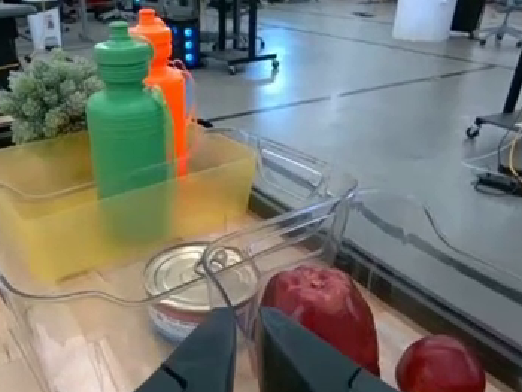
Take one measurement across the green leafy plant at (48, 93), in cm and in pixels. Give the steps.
Actual size: about 9.0 cm
Endpoints: (33, 60), (66, 131)
Size in the image = sqrt((66 - 33)^2 + (131 - 60)^2) = 78 px
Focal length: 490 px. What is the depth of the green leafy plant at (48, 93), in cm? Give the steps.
Depth = focal length * actual size / size in the image = 490 * 9.0 / 78 = 56.5 cm
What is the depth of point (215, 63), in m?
5.048
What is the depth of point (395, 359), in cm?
34.3
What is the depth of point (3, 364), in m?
0.347
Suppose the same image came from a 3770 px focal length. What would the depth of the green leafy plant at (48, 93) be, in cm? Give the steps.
Depth = focal length * actual size / size in the image = 3770 * 9.0 / 78 = 435.0 cm
